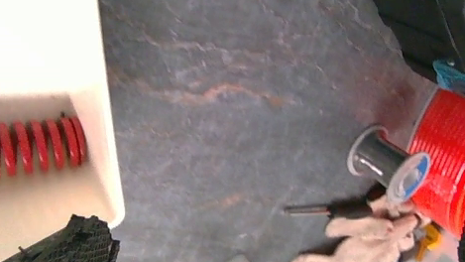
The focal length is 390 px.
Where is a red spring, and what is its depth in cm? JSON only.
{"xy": [6, 144], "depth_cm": 20.3}
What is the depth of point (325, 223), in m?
0.439
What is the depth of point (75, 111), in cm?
23.0
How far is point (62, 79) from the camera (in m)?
0.219
